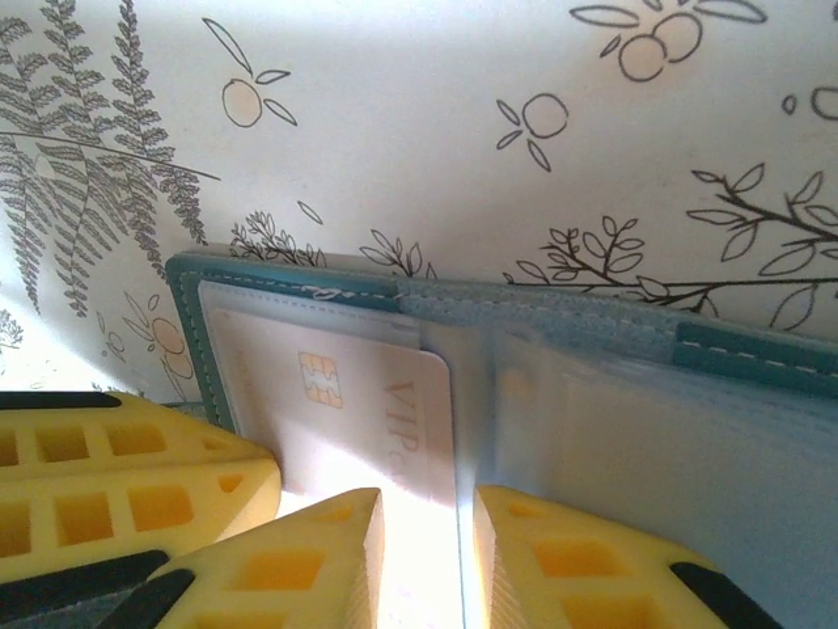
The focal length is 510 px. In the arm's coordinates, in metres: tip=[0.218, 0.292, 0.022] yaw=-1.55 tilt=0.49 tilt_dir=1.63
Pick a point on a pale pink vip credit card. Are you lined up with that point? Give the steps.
Pale pink vip credit card: at (350, 412)
Where the gripper would land: (438, 494)
Gap right in the image ~ -0.019 m
Gap up in the image ~ 0.012 m
Image right, in the arm's axes = (cos(yaw), sin(yaw)) = (cos(-1.55), sin(-1.55)) = (0.021, -1.000)
Image up, in the arm's axes = (-sin(yaw), cos(yaw)) = (1.000, 0.021)
Move = gap right * image right + gap up * image up = -0.019 * (0.021, -1.000) + 0.012 * (1.000, 0.021) = (0.012, 0.019) m
New position = tip + move = (0.218, 0.292) + (0.012, 0.019) = (0.230, 0.311) m
Distance to move = sqrt(0.012**2 + 0.019**2) = 0.022 m
Lined up (within 0.02 m)? 0.022 >= 0.02, so no
